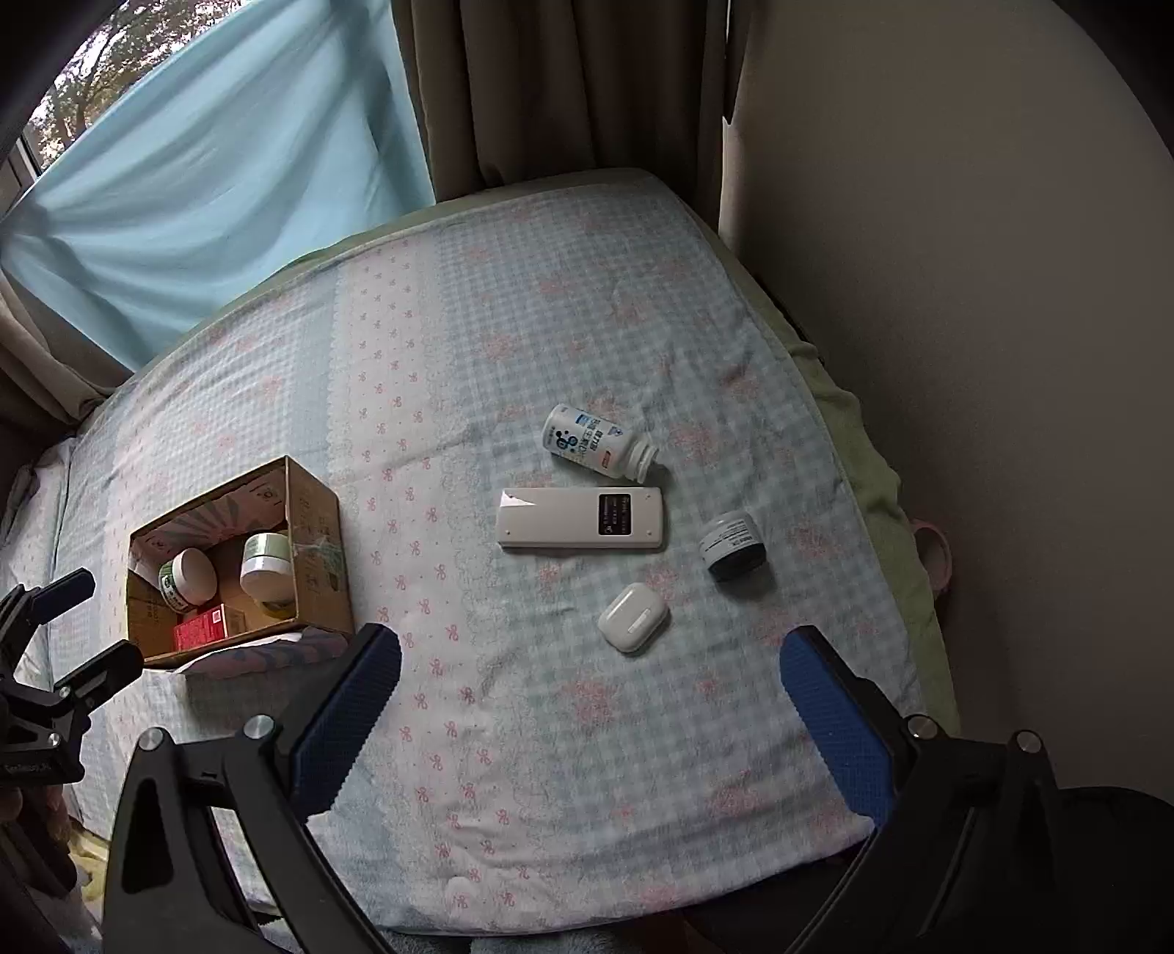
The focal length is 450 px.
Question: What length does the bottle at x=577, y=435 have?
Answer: Roughly 10.5 cm.

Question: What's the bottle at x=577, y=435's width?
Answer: Roughly 4.7 cm.

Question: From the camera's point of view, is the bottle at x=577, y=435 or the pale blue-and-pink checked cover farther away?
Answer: The bottle.

